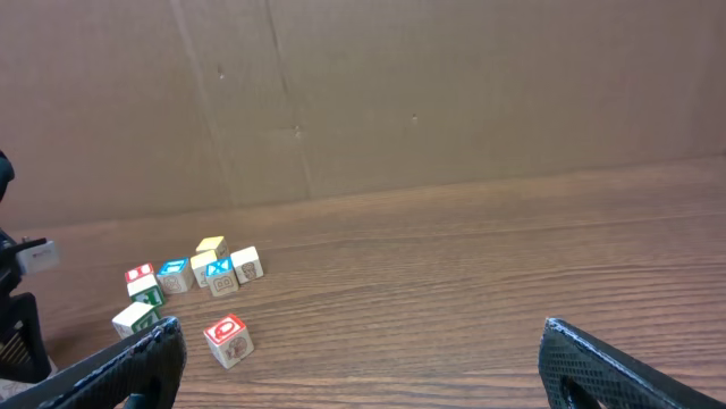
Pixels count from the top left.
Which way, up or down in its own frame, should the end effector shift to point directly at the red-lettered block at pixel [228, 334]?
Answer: down
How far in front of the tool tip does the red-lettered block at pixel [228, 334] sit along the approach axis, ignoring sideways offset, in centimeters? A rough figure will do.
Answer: approximately 18 centimetres
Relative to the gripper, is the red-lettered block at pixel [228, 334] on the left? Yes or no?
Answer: yes
